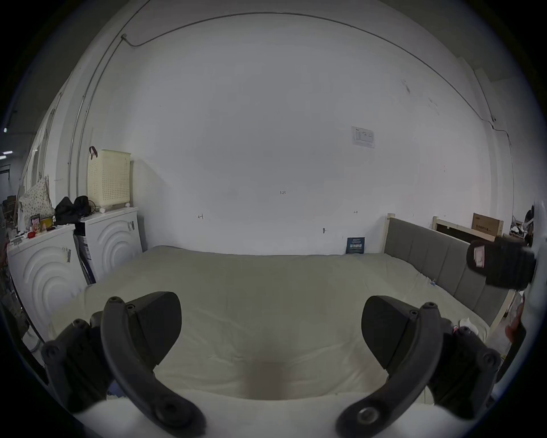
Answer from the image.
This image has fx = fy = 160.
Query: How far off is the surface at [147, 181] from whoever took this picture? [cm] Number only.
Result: 112.2
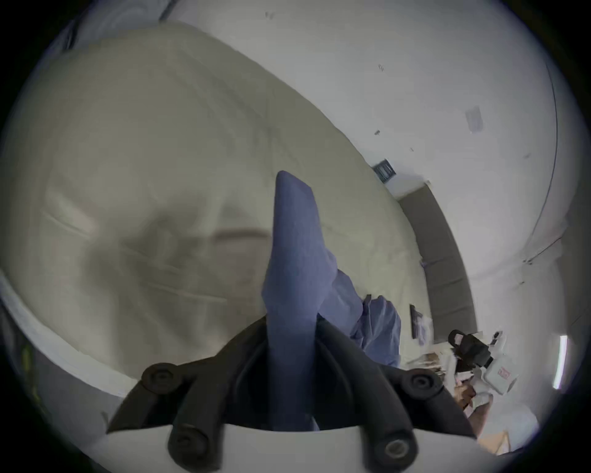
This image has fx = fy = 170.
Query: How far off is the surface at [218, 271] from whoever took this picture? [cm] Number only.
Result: 17.0
